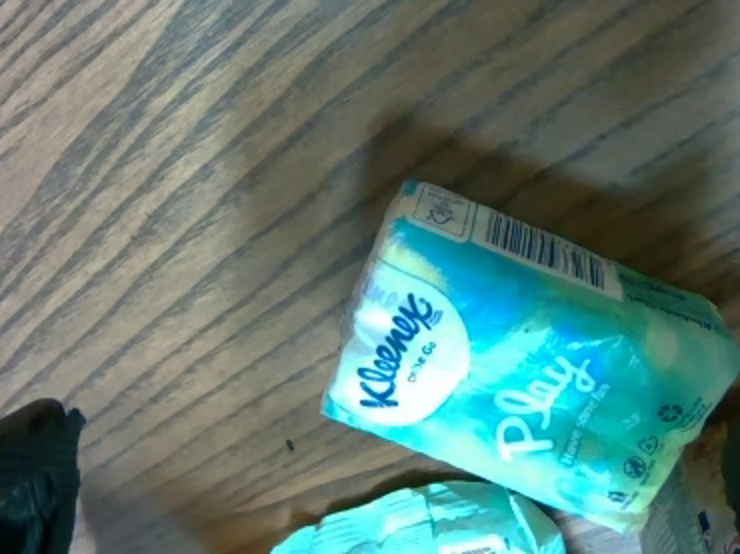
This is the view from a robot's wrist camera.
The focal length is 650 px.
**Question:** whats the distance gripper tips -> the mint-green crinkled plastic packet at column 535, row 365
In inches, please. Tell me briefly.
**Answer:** Around 1.6 inches, I'd say.

